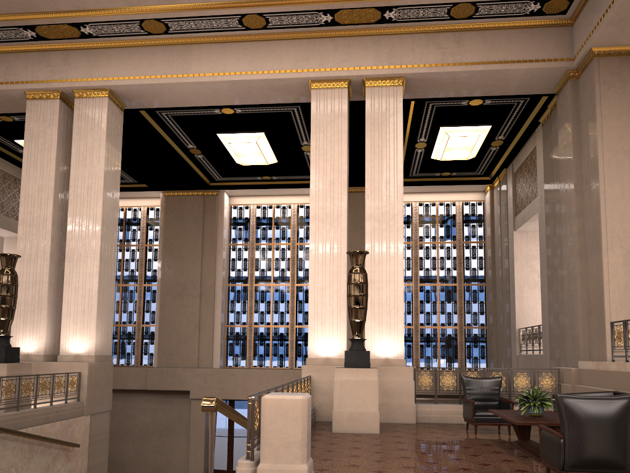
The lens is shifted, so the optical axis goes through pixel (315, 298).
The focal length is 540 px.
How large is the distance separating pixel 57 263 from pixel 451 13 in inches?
348

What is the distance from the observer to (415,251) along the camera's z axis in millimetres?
17190

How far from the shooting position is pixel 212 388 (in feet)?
53.8

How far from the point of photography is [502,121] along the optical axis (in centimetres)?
1239

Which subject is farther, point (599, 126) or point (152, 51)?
point (152, 51)

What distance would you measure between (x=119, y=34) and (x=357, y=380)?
803 centimetres

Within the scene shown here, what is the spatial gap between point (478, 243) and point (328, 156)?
27.8 feet

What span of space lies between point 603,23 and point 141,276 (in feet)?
47.4

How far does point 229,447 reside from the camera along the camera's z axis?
16.6 meters

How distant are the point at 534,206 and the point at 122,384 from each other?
42.0 feet

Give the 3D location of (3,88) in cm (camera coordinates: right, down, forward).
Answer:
(-622, -419, 1083)

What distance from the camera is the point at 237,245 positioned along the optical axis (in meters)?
17.8

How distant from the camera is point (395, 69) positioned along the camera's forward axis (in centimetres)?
1006

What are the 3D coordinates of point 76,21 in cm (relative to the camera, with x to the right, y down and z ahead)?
(-442, -513, 1004)

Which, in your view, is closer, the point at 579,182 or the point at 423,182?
the point at 579,182

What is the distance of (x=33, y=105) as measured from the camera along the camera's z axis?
430 inches

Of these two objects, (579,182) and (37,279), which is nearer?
(579,182)

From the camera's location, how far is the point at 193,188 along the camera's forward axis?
17245 millimetres

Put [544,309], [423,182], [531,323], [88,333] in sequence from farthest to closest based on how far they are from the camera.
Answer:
[423,182]
[531,323]
[544,309]
[88,333]

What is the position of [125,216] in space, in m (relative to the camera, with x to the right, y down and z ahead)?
(-6.41, -2.78, 18.31)

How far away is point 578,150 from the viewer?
9.73m

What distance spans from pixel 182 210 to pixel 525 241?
1038 centimetres

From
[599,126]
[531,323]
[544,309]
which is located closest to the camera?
[599,126]
